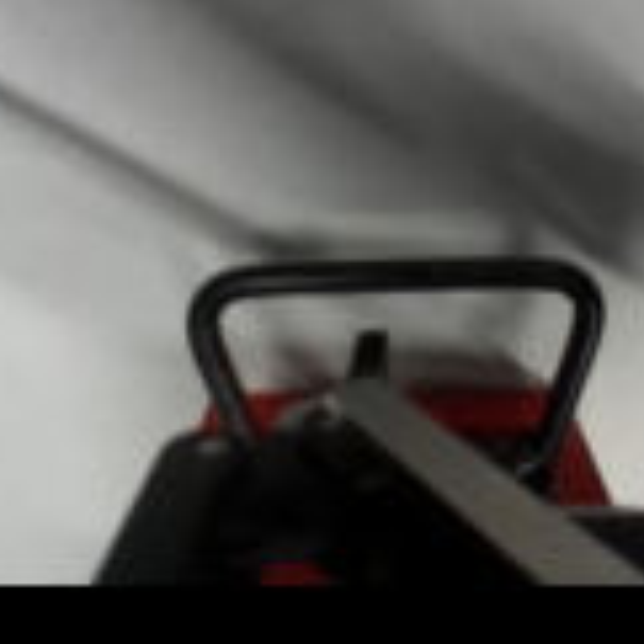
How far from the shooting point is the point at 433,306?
0.634 feet

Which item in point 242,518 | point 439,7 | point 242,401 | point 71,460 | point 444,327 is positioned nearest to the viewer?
point 242,518

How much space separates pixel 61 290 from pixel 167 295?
29 mm

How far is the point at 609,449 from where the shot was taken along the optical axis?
224 mm

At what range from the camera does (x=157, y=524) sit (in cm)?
9.2

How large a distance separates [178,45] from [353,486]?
11.4 cm

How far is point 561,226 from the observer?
174 mm

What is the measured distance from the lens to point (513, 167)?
0.543ft

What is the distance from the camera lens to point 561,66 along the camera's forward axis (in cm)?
14.9

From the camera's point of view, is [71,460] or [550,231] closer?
[550,231]

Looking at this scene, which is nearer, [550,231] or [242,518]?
[242,518]

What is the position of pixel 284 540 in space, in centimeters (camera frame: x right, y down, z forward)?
(-0.5, 3.5, 10.9)

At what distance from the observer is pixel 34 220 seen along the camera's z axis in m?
0.188

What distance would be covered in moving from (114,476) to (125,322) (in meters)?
0.067

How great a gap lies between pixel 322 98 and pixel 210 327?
0.205 feet

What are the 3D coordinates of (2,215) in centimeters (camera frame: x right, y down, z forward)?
(-8.4, -2.9, 18.7)

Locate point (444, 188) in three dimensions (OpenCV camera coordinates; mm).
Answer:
(33, -36, 171)

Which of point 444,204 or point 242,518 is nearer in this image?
point 242,518

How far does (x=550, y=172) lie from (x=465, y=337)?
5.9 cm

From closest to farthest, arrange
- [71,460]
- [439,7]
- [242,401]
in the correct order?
[439,7], [242,401], [71,460]

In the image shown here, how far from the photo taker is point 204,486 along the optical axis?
0.324 feet

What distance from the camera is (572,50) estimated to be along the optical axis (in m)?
0.146
